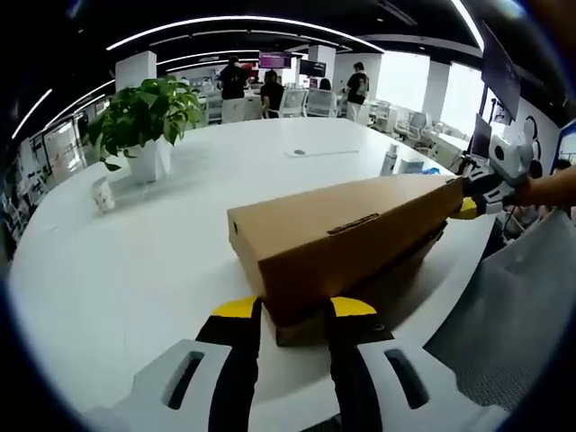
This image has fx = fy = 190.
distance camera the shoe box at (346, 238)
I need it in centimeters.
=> 10.2
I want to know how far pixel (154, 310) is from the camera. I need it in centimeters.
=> 18.6
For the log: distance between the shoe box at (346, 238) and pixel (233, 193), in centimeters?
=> 35.3
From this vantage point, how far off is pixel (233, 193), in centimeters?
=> 40.9
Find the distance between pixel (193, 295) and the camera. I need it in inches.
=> 8.6
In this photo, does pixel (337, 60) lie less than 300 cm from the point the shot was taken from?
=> no
